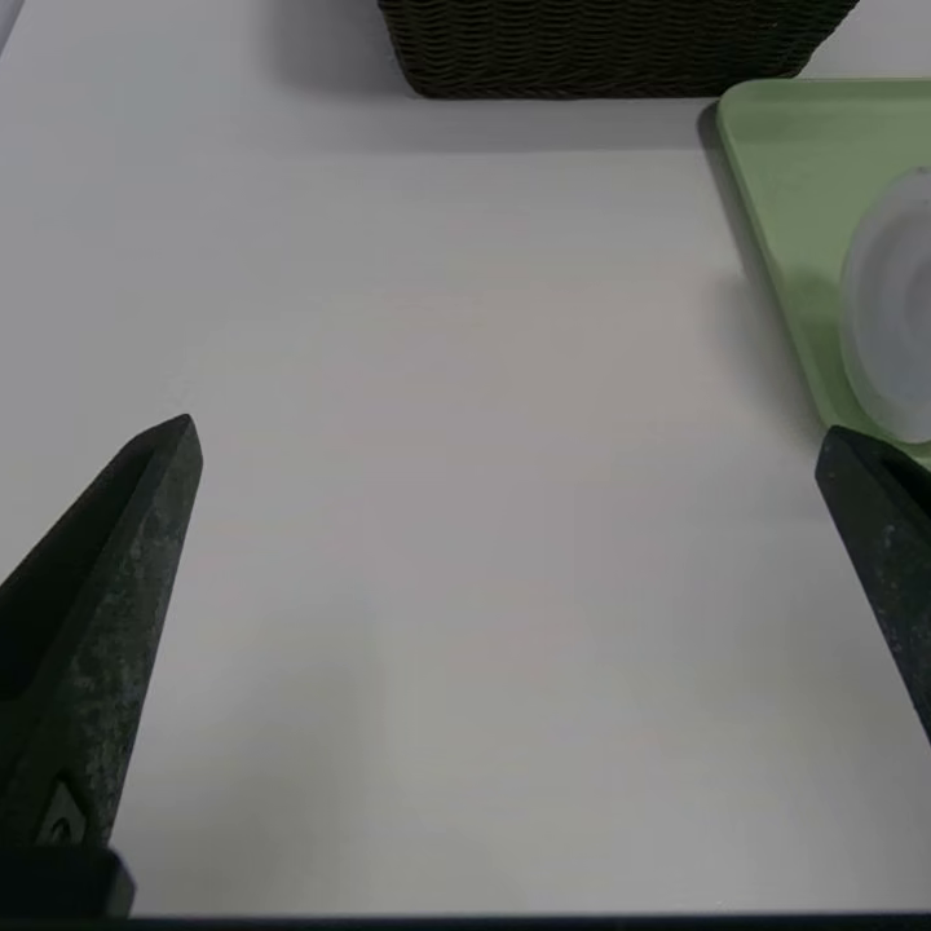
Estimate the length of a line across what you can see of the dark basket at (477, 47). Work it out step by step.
Actual size ≈ 23.1 cm
Edge pixels: (395, 49), (813, 49)
Size in the image = 813 - 395 = 418 px
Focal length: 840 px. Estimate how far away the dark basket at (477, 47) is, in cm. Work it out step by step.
Depth = focal length * actual size / size in the image = 840 * 23.1 / 418 = 46.4 cm
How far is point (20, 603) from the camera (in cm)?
8.4
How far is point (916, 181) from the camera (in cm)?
31.1
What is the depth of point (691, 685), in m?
0.296
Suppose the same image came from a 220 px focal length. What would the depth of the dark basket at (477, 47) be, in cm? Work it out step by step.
Depth = focal length * actual size / size in the image = 220 * 23.1 / 418 = 12.2 cm
